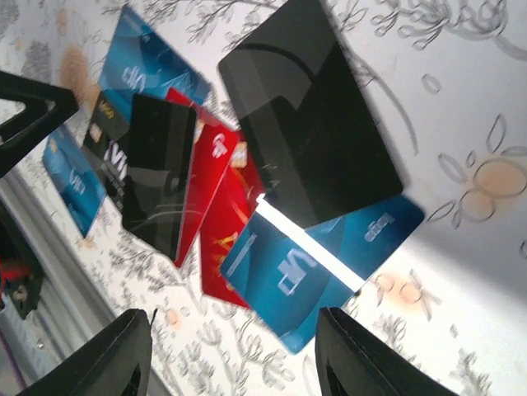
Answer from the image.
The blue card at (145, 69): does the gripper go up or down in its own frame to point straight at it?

up

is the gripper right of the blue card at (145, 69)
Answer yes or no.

yes

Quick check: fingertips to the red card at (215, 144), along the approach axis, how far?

9.4 centimeters

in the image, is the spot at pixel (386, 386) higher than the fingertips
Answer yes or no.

no

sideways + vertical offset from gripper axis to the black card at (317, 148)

right: 3.0 centimeters, up: 3.1 centimeters

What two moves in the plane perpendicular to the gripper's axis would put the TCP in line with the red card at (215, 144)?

left: 1.2 centimeters, up: 2.3 centimeters

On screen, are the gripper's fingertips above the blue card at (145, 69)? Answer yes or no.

no

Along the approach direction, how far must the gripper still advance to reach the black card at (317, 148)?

6.2 centimeters

